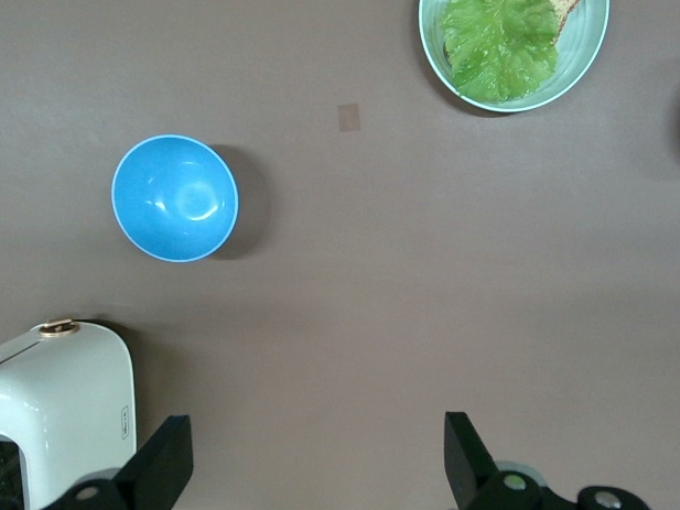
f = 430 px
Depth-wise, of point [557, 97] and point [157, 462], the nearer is point [157, 462].
